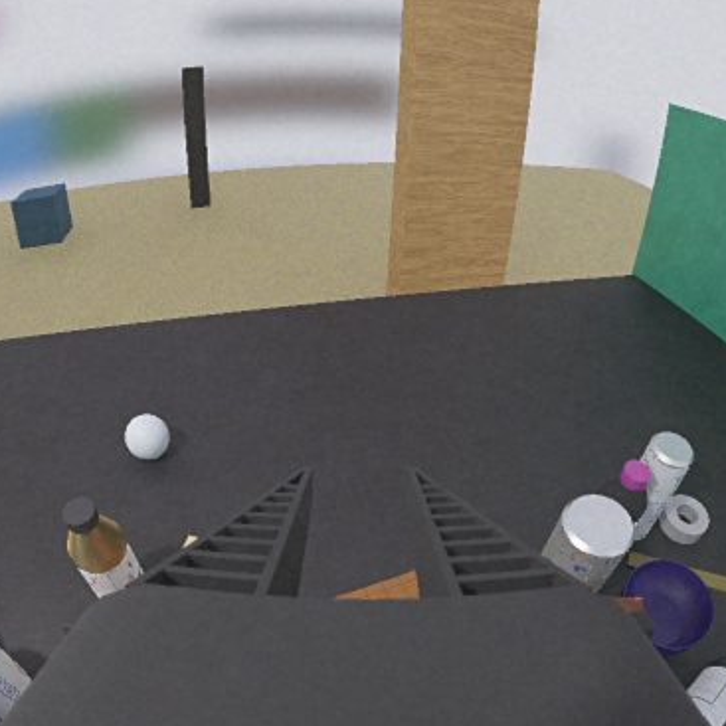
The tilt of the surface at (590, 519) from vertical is 90°.
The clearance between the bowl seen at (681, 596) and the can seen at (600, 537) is 2 cm.
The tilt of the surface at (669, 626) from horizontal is 0°.
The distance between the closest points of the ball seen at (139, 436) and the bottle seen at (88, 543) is 15 cm.
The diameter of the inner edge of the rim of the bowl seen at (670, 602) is 11 cm.
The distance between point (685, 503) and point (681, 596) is 14 cm.
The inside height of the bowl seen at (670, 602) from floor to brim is 4 cm.
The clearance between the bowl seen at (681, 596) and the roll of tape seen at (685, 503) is 7 cm.
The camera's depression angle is 35°.
